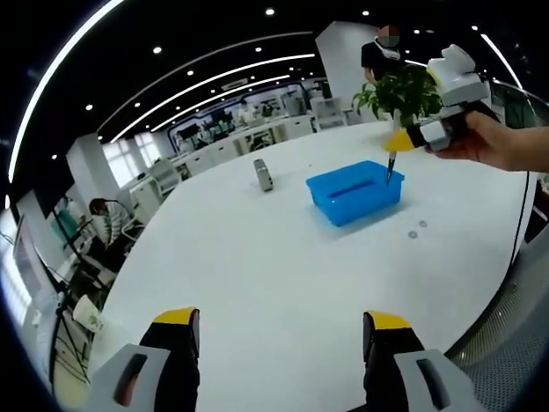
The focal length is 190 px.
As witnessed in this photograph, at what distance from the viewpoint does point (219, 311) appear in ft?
0.738

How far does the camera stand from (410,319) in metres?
0.133

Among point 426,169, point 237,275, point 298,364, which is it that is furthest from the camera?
point 426,169

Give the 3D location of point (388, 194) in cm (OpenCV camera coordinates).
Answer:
(20.9, -2.4, 29.7)

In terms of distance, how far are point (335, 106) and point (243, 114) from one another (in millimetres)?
3194

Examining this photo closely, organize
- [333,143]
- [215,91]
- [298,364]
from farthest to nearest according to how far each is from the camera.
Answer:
1. [215,91]
2. [333,143]
3. [298,364]

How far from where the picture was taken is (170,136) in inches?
196.51

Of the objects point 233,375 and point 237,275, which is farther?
point 237,275

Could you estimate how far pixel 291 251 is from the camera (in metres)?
0.291

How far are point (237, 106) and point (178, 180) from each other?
3438 millimetres

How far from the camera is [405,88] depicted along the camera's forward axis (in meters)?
0.432

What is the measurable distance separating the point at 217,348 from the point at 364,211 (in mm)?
313

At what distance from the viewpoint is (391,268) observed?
0.652 feet

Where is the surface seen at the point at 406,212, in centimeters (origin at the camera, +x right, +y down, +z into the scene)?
(23.8, 0.7, 27.6)

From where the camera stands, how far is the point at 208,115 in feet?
16.045

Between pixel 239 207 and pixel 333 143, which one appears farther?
pixel 333 143

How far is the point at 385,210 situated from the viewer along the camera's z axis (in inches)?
11.78

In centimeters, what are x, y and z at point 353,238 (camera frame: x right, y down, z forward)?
(12.4, 4.9, 27.1)

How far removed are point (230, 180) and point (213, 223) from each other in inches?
12.50

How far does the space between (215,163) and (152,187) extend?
119.5 centimetres

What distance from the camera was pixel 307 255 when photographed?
0.272m

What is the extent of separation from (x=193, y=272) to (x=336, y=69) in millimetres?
3861

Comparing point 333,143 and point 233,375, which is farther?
point 333,143
